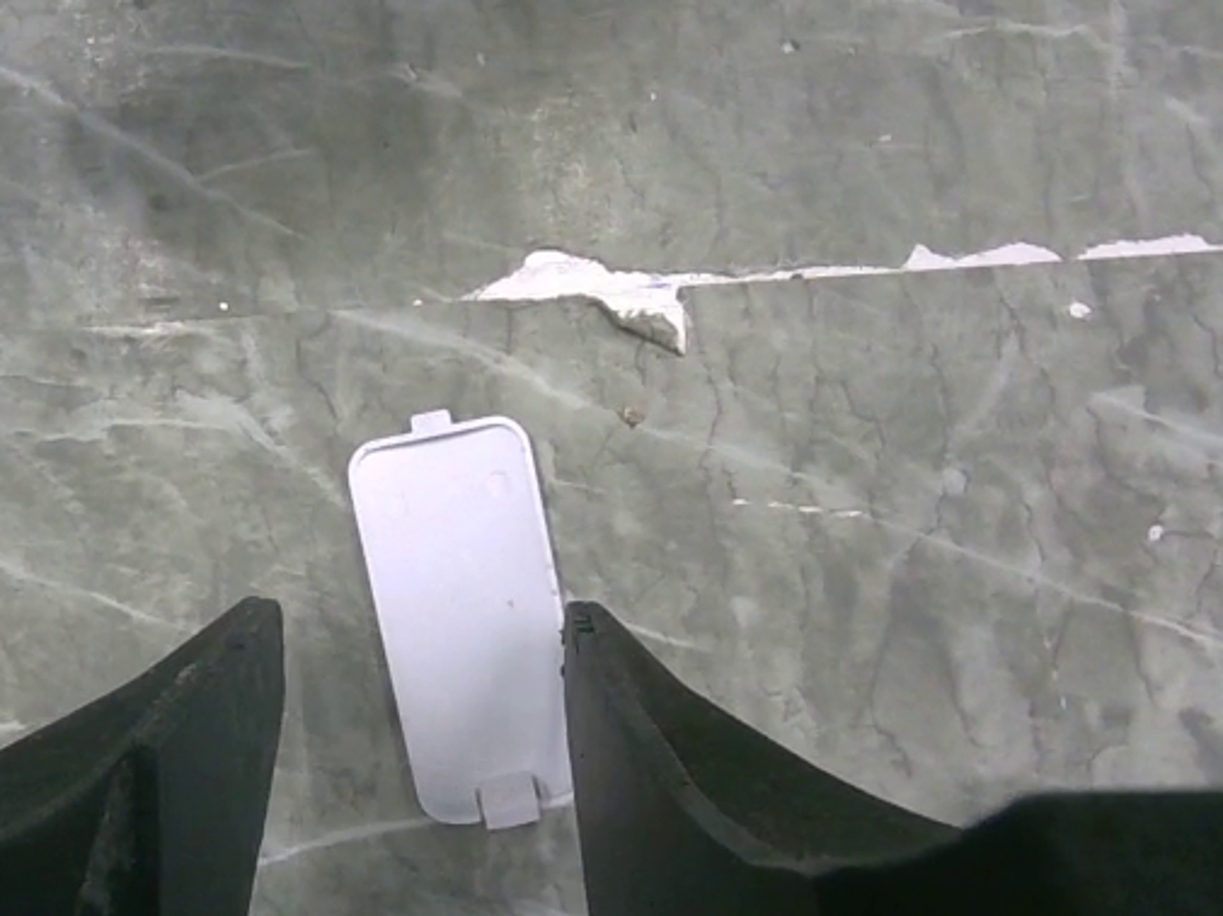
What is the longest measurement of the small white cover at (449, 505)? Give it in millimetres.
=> 65
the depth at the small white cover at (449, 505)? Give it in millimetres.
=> 161
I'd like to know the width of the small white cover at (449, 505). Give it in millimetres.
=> 28
